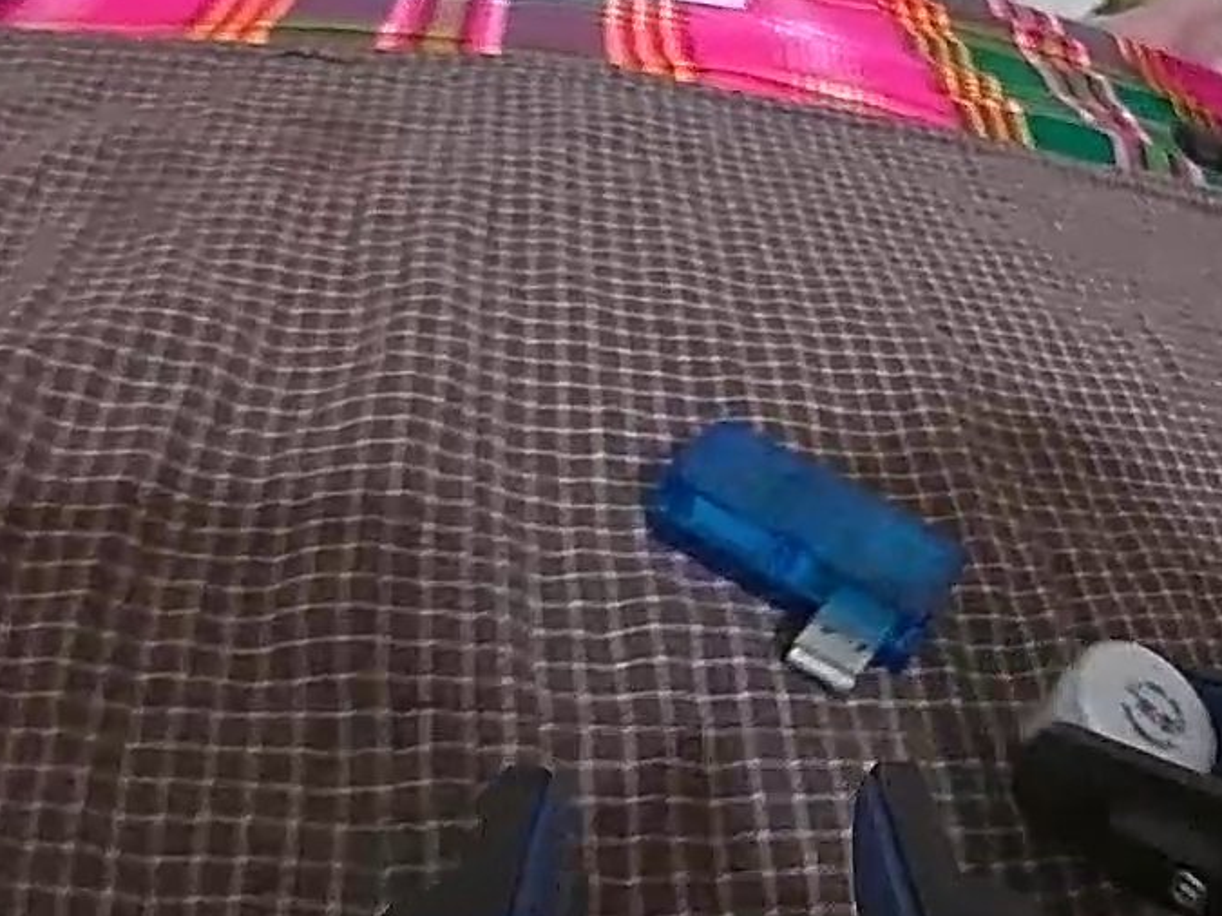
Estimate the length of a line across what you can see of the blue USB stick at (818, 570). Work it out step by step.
True size ≈ 5.3 cm
Edges: (661, 472), (926, 638)
Apparent size = √((926 - 661)² + (638 - 472)²) = 313 px
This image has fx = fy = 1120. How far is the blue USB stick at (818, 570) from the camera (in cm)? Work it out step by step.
Depth = focal length × true size / apparent size = 1120 × 5.3 / 313 = 19.0 cm
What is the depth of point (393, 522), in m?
0.183
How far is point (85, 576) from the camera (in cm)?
16.0
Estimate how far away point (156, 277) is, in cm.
21.0
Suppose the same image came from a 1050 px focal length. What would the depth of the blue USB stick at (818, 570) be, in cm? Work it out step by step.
Depth = focal length × true size / apparent size = 1050 × 5.3 / 313 = 17.8 cm
